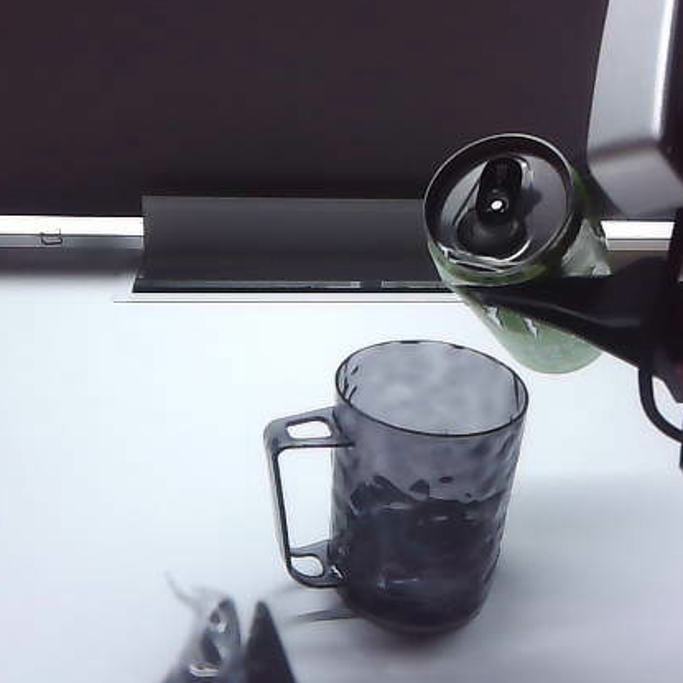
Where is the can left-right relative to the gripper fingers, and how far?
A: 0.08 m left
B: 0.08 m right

B

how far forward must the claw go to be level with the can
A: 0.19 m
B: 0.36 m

A

